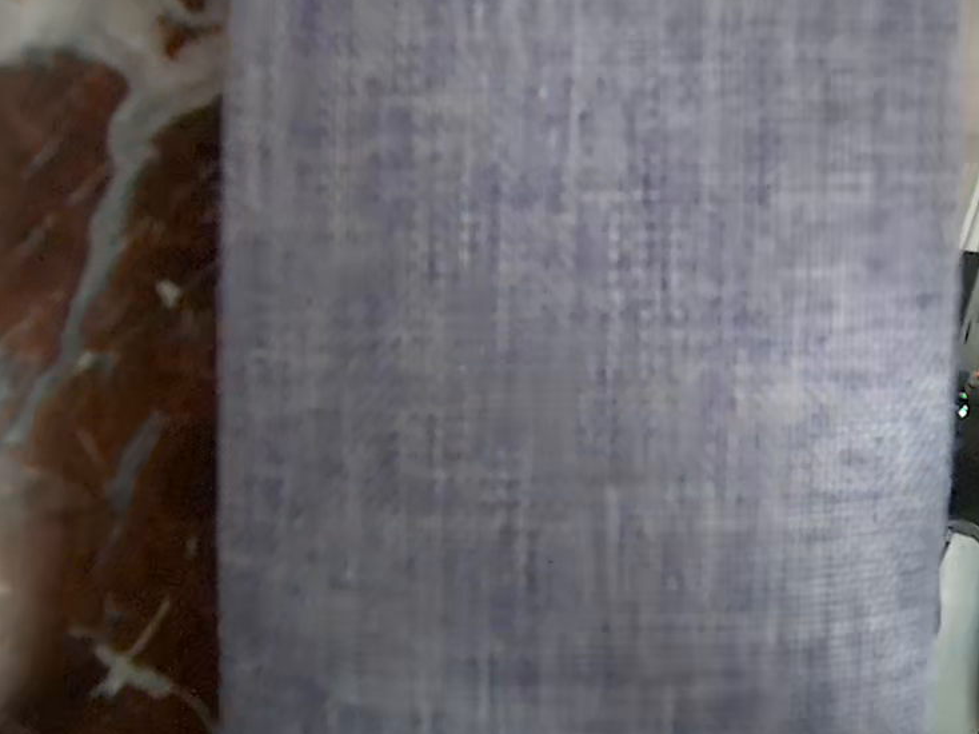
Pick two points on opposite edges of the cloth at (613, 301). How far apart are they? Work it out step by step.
Actual size ≈ 6.2 cm
Opposite edges: (220, 292), (955, 309)
Size in pixels = √((955 - 220)² + (309 - 292)²) = 735 px
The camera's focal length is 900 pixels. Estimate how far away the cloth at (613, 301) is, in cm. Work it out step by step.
Depth = focal length · actual size / size in pixels = 900 · 6.2 / 735 = 7.6 cm
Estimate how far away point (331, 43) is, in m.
0.07
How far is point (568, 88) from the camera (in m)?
0.07
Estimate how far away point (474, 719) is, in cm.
7.0
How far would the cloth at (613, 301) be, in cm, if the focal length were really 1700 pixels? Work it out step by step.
Depth = focal length · actual size / size in pixels = 1700 · 6.2 / 735 = 14.3 cm
